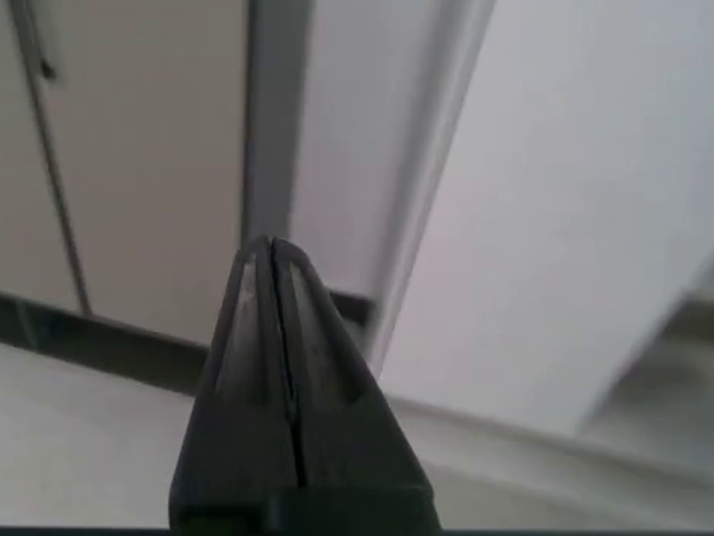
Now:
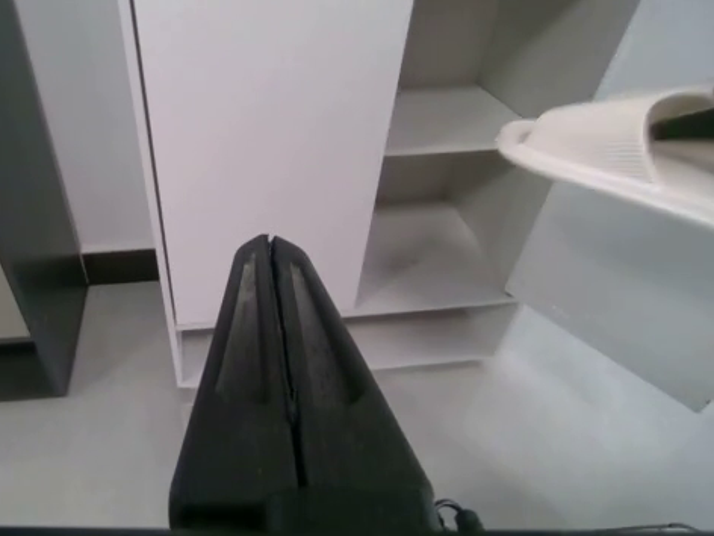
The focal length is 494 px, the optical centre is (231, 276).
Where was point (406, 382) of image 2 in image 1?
[611, 513]
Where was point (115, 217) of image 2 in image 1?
[330, 245]
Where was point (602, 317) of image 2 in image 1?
out of view
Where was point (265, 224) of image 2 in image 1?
[514, 319]
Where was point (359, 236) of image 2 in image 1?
[618, 358]
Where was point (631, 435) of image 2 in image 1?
out of view
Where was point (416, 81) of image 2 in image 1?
out of view
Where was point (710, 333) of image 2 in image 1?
out of view
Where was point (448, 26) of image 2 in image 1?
out of view
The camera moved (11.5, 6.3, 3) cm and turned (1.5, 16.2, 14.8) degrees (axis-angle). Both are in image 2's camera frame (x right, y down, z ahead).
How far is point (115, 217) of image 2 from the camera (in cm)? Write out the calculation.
Match in image 1: (330, 245)
Lens distortion: small
With the camera's turn undone = (330, 245) rotated by (-1.5, -16.2, -14.8) degrees = (181, 252)
Disparity in x = 181 - 115 = 66 px
Pixels from centre = 181 - 231 = -50 px
Depth = (focal length * move right - pixels from centre * move ahead) / disparity = (494 * 11.5 - (-50) * 3) / 66 = (5681 - (-150)) / 66 = 5831 / 66 = 88.3 cm
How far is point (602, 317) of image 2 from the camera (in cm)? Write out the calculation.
Match in image 1: out of view, so can't triangulate
Depth ~ 59.7 cm
